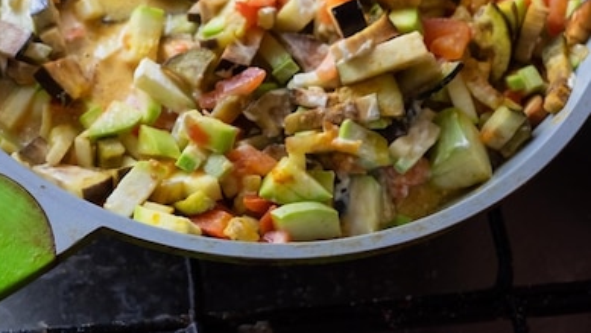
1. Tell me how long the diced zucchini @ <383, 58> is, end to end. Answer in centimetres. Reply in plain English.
2.8cm or so.
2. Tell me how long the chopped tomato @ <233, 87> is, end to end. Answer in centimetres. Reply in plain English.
2.4cm or so.
